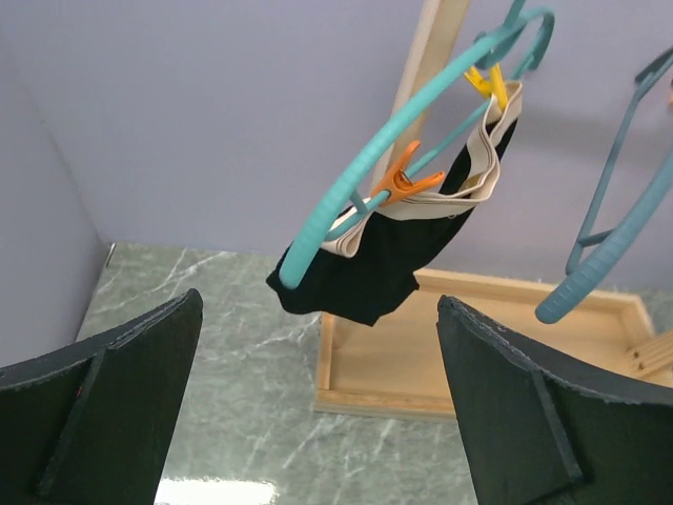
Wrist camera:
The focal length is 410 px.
Query: Of the surface at (640, 35) and the surface at (242, 450), which sits deeper in the scene? Format: JSON
Result: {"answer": "surface at (242, 450)"}
Query: Which is at less depth: the surface at (44, 142) or the surface at (666, 334)? Format: JSON
Result: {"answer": "surface at (44, 142)"}
Query: Give me the depth of the surface at (568, 391). Report lengths in mm. A rough figure will do. Format: JSON
Result: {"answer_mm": 66}
